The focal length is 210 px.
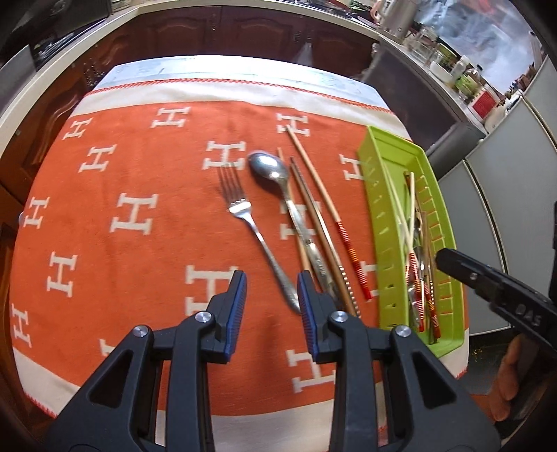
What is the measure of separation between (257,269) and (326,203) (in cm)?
10.8

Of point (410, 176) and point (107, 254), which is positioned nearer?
point (107, 254)

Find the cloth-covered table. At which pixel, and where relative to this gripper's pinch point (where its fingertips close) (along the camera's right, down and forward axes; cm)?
[139,194], offset (-14.1, -6.1, 6.5)

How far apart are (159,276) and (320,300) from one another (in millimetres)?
145

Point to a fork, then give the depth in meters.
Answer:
(240, 208), 0.212 meters

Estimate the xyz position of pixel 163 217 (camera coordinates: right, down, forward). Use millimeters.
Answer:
(-107, -2, 192)

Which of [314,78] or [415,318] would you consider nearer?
[415,318]

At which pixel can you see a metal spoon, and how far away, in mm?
[272,170], 223 mm

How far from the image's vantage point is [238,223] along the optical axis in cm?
20.6

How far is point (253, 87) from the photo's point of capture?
311mm

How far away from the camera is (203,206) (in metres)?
0.21

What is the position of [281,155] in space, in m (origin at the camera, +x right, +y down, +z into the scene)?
(0.010, -0.076, 0.251)

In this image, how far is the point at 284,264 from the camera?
0.20 metres

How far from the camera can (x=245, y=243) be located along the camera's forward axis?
0.651 ft

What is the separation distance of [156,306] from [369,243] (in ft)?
0.75

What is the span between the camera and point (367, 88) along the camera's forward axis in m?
0.44

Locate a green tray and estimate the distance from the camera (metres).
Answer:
(389, 222), 0.205 metres

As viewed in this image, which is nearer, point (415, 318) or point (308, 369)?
point (308, 369)

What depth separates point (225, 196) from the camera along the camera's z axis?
8.45 inches

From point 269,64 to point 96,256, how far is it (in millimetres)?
464

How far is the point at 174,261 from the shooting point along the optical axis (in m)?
0.18
